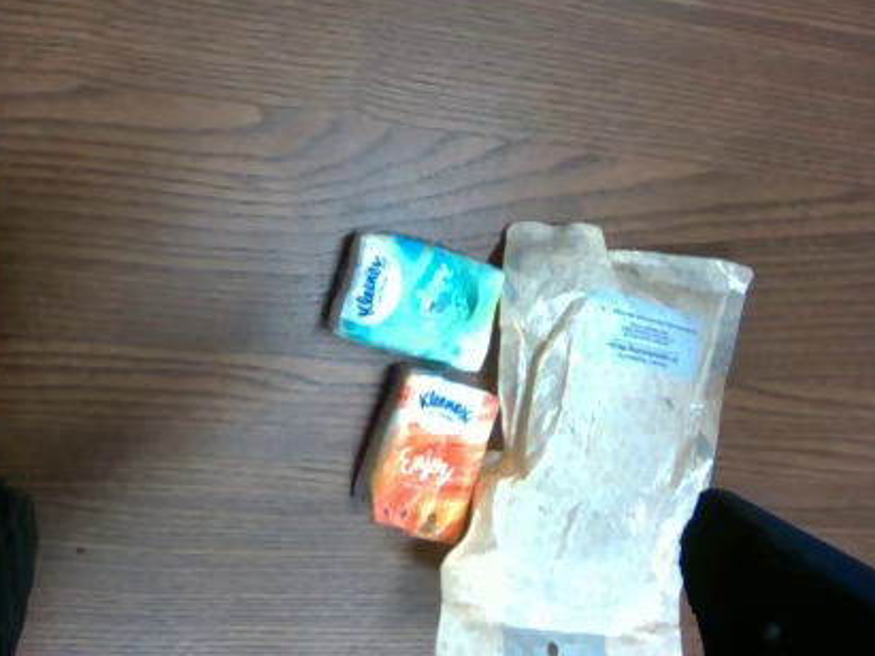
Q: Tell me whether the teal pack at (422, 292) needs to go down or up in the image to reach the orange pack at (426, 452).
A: down
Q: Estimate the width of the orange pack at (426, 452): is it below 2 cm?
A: no
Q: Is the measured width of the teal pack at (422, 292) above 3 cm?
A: yes
